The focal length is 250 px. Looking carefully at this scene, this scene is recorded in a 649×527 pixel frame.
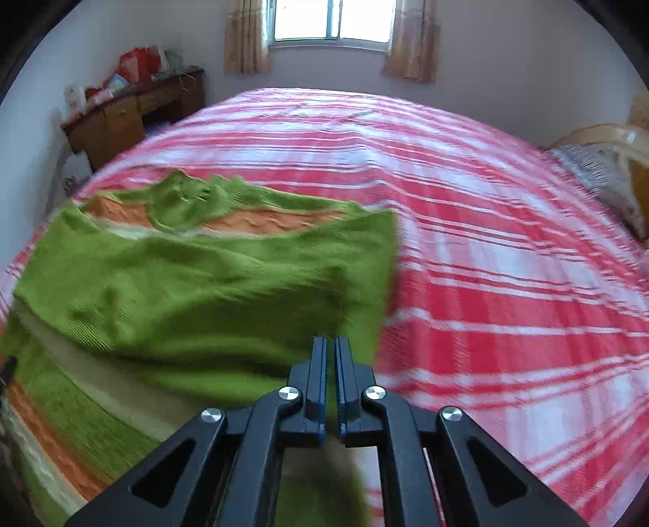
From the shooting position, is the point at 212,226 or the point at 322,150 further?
the point at 322,150

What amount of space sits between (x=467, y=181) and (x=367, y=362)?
33.1 centimetres

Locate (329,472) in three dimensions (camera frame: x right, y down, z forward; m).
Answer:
(0.002, 0.092, 0.092)

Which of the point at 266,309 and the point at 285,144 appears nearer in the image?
the point at 266,309

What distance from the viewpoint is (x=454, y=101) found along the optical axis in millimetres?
1378

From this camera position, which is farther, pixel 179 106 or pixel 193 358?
pixel 179 106

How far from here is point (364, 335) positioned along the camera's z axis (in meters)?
0.133

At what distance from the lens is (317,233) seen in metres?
0.186

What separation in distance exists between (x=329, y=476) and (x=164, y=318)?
125 millimetres

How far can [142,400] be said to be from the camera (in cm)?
10.2

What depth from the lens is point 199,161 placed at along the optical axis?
307mm

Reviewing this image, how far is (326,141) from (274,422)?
15.93 inches

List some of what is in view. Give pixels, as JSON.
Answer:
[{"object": "patterned pillow", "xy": [600, 178]}]

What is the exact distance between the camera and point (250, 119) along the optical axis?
0.476m

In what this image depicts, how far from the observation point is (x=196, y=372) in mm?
116

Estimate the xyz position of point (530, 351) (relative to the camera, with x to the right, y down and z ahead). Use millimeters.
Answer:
(162, 58, 141)

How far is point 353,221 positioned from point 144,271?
0.168m

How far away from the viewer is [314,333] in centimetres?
12.9
